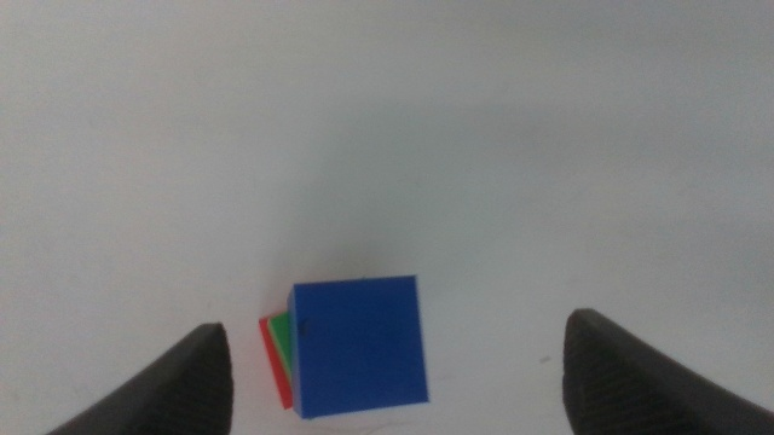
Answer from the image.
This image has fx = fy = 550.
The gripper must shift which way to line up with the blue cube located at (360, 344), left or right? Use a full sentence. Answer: The blue cube located at (360, 344) lies to the gripper's left.
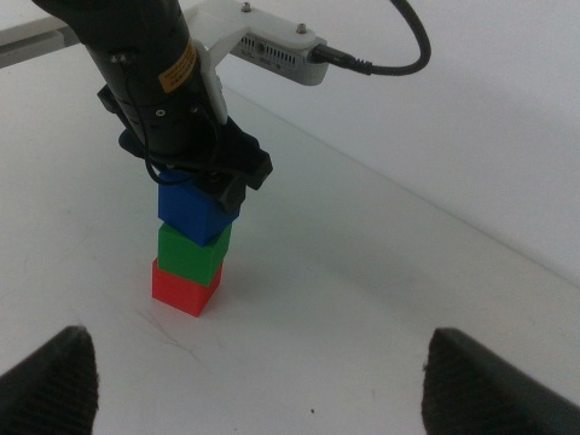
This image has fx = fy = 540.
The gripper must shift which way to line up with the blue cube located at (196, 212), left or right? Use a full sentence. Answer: The blue cube located at (196, 212) lies to the gripper's left.
